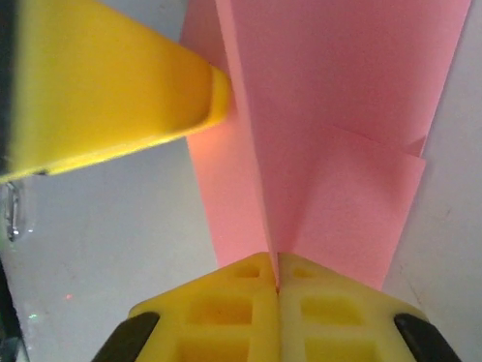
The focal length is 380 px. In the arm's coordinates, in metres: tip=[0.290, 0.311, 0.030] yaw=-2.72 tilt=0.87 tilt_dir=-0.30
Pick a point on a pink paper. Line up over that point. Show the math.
Pink paper: at (344, 0)
Where the gripper would land: (317, 258)
Offset right in the image ≈ 0.011 m
Offset up in the image ≈ 0.069 m
Image right, in the arm's axes = (cos(yaw), sin(yaw)) = (cos(-2.72), sin(-2.72)) = (-0.912, -0.409)
Image up, in the arm's axes = (-sin(yaw), cos(yaw)) = (0.409, -0.912)
Move = offset right * image right + offset up * image up = 0.011 * (-0.912, -0.409) + 0.069 * (0.409, -0.912) = (0.018, -0.067) m
Target = tip + move = (0.290, 0.311) + (0.018, -0.067) = (0.308, 0.244) m
Distance to move = sqrt(0.018^2 + (-0.067)^2) = 0.069 m
Lined up to begin with (within 0.02 m)? 0.069 >= 0.02, so no
